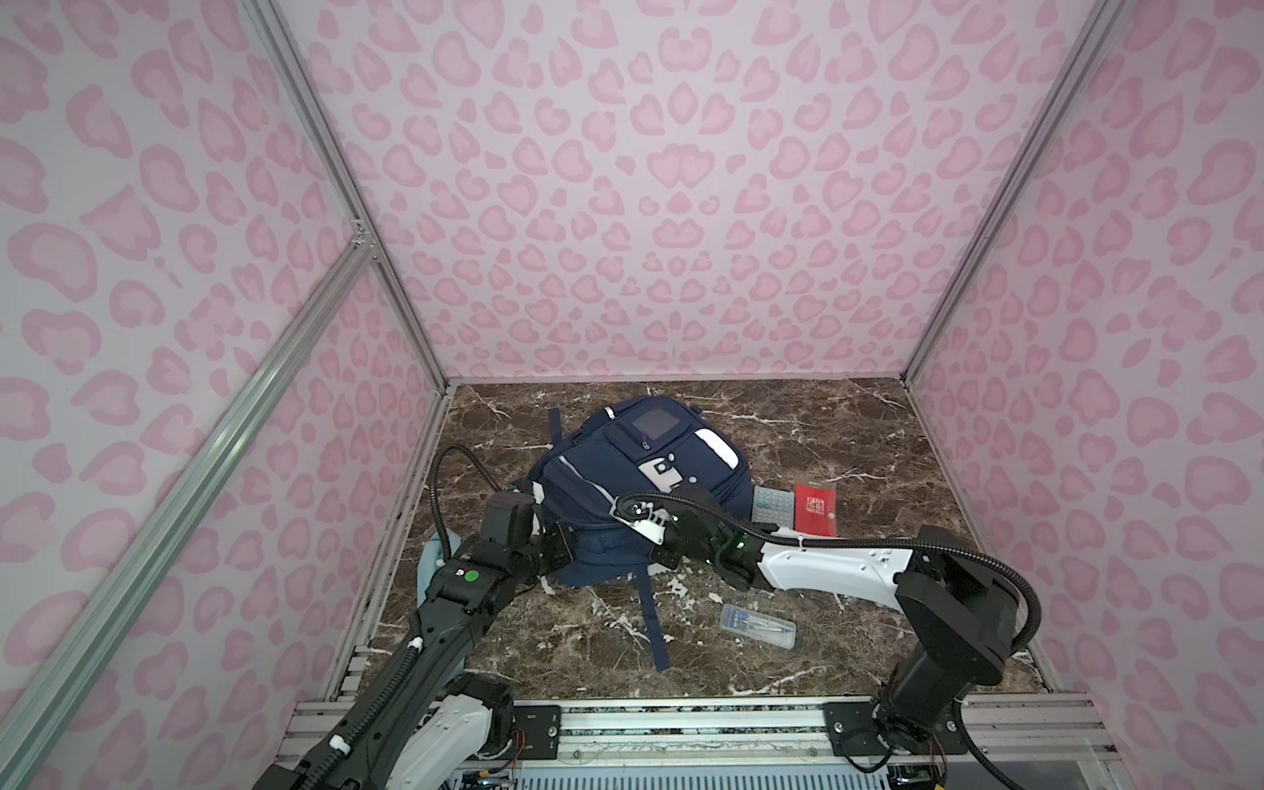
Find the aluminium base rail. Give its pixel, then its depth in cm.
(589, 729), 76.1 cm
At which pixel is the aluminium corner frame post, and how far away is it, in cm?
(334, 158), 83.3 cm
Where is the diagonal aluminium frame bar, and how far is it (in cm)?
(358, 246), 91.6 cm
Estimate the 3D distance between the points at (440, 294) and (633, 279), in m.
0.425
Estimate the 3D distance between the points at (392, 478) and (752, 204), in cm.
94.0
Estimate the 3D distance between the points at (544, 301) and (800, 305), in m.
0.576
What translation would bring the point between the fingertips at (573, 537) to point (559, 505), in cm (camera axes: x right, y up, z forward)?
-3.4, 4.4, 5.8
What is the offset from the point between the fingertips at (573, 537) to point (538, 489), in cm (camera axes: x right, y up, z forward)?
-4.8, 8.6, -4.3
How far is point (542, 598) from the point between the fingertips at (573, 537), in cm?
15.6
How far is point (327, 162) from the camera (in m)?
0.835
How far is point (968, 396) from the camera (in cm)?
106.9
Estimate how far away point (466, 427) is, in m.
1.143
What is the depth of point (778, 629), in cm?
83.8
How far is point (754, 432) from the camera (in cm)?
112.2
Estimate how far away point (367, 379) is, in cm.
98.5
